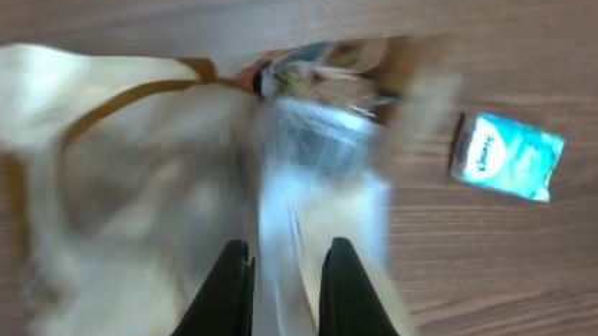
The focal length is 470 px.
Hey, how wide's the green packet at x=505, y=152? 0.052 m
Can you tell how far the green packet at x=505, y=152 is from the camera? 0.350 m
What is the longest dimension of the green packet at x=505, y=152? 0.075 m
